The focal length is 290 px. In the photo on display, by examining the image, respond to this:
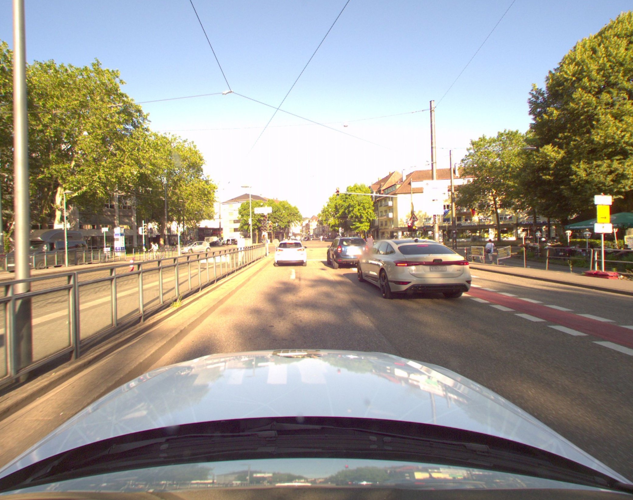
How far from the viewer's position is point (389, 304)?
709cm

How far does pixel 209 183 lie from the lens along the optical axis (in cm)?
5572

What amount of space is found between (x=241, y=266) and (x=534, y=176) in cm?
2719

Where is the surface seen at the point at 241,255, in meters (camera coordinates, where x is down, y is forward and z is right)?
(0.26, 13.13, -3.48)

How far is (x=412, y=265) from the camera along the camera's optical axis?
6.86 metres

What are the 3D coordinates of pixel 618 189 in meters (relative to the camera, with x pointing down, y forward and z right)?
(-4.20, 22.02, 20.65)

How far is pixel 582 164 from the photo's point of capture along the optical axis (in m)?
23.2

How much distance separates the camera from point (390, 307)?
261 inches

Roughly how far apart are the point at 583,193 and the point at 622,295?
66.1 feet

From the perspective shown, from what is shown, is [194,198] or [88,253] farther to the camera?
[194,198]

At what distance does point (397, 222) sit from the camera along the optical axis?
6978 centimetres

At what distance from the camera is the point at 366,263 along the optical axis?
31.0 ft

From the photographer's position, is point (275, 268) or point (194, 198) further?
point (194, 198)

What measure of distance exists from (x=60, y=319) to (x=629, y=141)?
31.4m

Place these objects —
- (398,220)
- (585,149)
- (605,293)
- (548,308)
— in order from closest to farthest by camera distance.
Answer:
1. (548,308)
2. (605,293)
3. (585,149)
4. (398,220)

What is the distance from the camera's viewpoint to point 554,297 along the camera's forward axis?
26.0 feet

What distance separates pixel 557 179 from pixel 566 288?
21.2 m

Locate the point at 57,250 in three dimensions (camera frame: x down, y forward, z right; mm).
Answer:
(26, 18568, -17643)

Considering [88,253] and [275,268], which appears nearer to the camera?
[275,268]

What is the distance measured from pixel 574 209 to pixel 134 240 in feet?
220

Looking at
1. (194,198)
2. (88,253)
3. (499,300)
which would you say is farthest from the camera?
(194,198)

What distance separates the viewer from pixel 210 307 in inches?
243

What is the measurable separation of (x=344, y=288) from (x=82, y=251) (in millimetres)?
18431
